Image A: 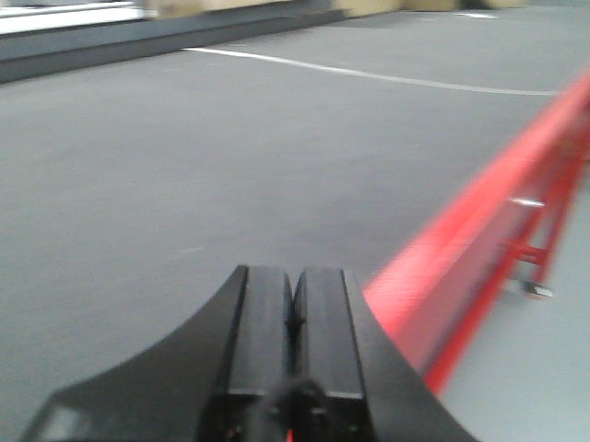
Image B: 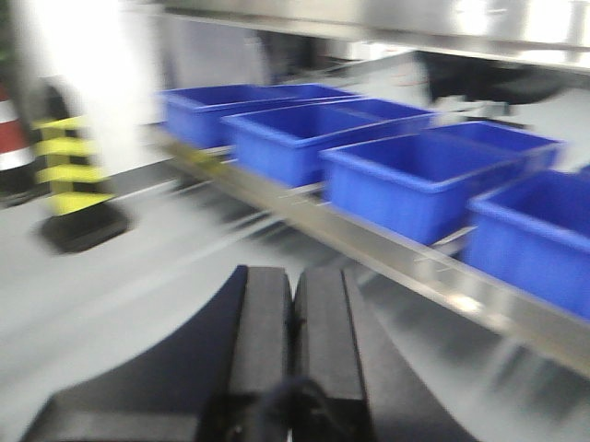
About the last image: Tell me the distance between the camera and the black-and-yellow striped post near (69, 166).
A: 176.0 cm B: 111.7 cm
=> A
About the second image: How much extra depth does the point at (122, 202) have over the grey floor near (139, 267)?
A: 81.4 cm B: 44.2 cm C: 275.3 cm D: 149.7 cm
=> B
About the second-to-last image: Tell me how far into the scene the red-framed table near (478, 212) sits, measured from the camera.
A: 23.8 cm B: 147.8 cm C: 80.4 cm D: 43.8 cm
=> D
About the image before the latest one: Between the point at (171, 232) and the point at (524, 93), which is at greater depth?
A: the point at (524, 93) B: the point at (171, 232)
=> A
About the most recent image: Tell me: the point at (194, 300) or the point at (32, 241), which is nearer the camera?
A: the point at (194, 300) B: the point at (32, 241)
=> A
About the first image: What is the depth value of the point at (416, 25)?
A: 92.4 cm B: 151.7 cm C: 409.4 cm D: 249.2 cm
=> B
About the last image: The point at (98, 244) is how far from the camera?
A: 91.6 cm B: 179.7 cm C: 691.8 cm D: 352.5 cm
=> B
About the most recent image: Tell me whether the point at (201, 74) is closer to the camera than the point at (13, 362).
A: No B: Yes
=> A
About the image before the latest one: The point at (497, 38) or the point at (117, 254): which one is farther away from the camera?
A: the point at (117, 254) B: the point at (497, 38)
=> B
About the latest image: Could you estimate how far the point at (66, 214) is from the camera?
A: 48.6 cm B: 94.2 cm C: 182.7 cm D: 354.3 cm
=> C
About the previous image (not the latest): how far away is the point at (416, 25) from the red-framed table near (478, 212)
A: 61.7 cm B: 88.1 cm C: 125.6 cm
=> C
